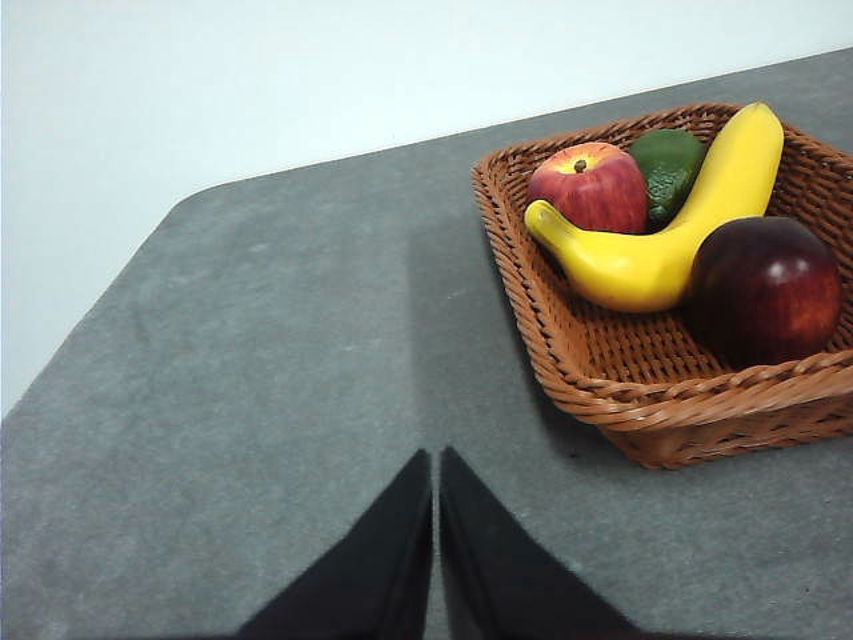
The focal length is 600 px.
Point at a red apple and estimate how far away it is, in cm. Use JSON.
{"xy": [593, 183], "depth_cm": 33.1}
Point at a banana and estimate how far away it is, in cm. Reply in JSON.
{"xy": [623, 272], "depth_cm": 29.5}
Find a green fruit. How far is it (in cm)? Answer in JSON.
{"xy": [668, 154], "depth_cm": 37.5}
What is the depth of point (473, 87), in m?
0.679
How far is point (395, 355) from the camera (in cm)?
36.2
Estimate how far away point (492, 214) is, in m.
0.354
